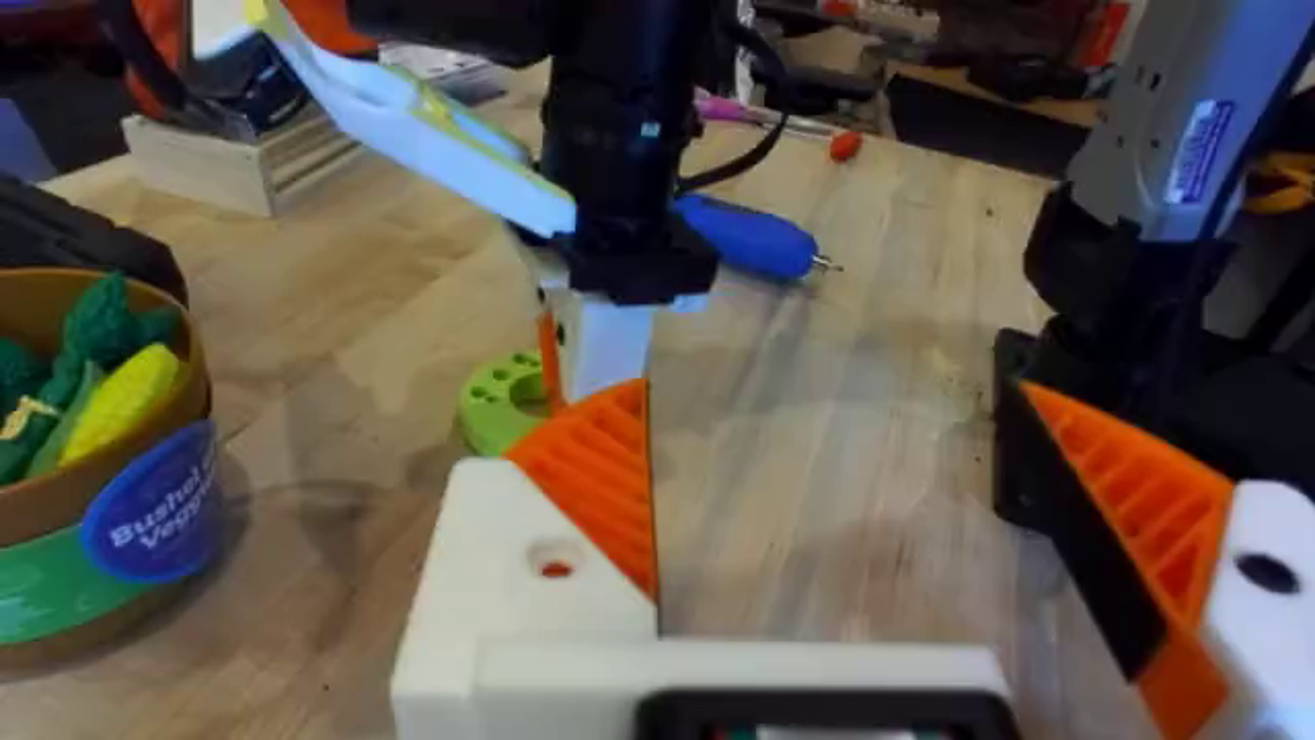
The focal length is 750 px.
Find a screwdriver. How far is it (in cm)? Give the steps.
Position in the image: (761, 243)
Edges: (747, 269), (765, 213)
Span in pixels = √((765 - 747)² + (269 - 213)²) = 59 px
Real span ≈ 4.4 cm
Distance = focal length × real span / span in pixels = 750 × 4.4 / 59 = 55.9 cm
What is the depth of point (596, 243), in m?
0.282
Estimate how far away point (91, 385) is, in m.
0.258
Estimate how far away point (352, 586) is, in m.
0.321
